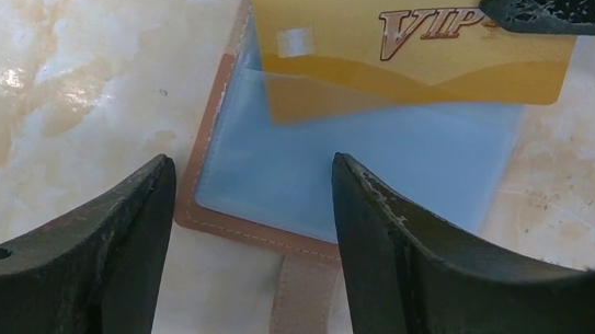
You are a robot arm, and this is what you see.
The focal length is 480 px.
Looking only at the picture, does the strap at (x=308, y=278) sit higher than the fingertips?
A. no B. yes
A.
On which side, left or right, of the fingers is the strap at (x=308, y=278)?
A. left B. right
B.
